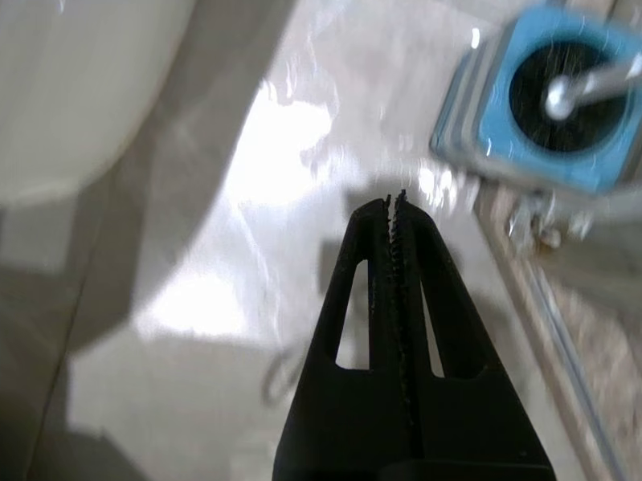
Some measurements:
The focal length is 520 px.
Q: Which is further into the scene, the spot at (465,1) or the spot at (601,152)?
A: From the camera's viewpoint, the farther of the spot at (465,1) and the spot at (601,152) is the spot at (465,1).
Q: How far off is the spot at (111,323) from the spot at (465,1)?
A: The real-world distance between the spot at (465,1) and the spot at (111,323) is approximately 455 millimetres.
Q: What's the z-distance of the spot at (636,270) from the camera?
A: The range from the camera to the spot at (636,270) is 296 millimetres.
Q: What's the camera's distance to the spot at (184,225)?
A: From the lens, the spot at (184,225) is about 495 millimetres away.
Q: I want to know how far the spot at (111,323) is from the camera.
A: Measured from the camera, the spot at (111,323) is 510 millimetres away.
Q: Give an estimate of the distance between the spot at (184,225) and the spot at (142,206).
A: Going straight from the spot at (184,225) to the spot at (142,206) covers 43 millimetres.
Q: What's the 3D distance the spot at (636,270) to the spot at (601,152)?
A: The 3D distance between the spot at (636,270) and the spot at (601,152) comes to 76 millimetres.
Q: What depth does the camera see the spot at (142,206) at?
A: From where the picture was taken, the spot at (142,206) is about 493 millimetres away.
